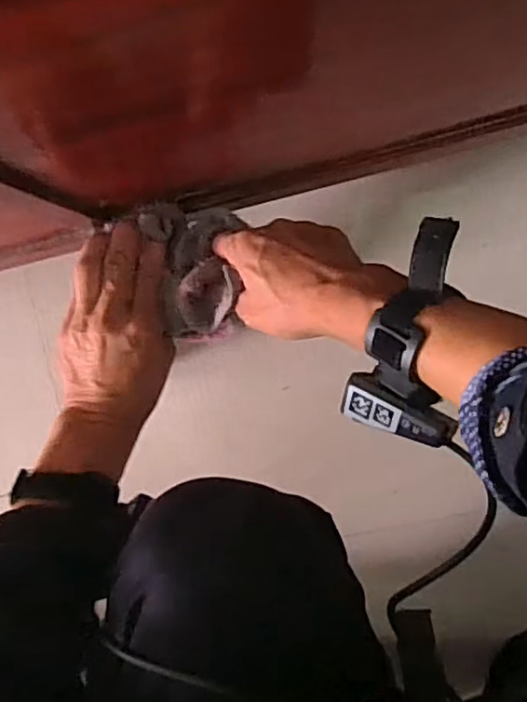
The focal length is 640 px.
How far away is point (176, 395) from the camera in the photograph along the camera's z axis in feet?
2.292

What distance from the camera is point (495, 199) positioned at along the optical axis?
61.7cm

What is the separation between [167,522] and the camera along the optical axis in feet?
1.227

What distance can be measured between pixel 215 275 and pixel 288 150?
4.90 inches

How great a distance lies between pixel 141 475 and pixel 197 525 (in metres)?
0.311

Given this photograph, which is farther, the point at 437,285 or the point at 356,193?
the point at 356,193

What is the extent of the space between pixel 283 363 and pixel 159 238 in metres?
0.234

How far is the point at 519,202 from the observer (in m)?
0.613

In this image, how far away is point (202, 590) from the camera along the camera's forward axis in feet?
1.238

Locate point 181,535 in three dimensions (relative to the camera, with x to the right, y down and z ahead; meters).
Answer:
(-0.048, 0.109, 0.377)

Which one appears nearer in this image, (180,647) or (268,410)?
(180,647)

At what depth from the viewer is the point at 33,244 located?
559 millimetres

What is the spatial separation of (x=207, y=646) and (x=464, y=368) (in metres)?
0.217

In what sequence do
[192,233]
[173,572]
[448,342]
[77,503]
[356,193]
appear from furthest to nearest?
1. [356,193]
2. [192,233]
3. [77,503]
4. [173,572]
5. [448,342]

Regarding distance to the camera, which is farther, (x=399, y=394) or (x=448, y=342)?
(x=399, y=394)

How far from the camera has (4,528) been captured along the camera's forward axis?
0.393m

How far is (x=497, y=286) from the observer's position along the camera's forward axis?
625 millimetres

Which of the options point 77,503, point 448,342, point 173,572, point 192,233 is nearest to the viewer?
point 448,342

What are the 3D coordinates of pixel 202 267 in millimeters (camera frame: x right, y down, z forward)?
(-43, -60, 474)

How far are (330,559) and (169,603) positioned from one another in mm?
111

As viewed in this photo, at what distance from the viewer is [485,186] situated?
61.8 centimetres

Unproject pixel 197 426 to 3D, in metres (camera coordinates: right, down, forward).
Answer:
(-0.070, 0.082, 0.695)

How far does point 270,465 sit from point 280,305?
293 millimetres
